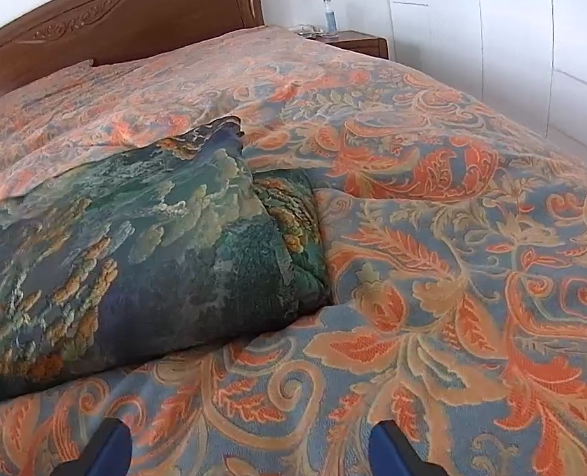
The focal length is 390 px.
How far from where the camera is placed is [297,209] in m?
0.30

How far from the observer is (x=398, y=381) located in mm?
183

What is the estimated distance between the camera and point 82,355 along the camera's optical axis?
209mm

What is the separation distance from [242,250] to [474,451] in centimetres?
16.8

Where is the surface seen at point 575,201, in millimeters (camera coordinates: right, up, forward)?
(244, 45, 274)

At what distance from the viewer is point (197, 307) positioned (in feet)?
0.72

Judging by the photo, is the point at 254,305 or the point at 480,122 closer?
the point at 254,305

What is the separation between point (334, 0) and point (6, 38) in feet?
5.12

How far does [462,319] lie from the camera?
21.2cm

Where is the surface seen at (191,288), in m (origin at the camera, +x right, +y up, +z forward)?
(-0.059, -0.028, 0.220)

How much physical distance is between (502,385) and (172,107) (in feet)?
2.13

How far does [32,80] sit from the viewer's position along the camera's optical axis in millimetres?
1421

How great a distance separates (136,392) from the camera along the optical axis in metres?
0.20

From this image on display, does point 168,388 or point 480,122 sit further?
point 480,122

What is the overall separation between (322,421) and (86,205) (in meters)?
0.26

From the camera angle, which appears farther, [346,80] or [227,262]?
[346,80]

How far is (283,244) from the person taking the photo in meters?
0.25
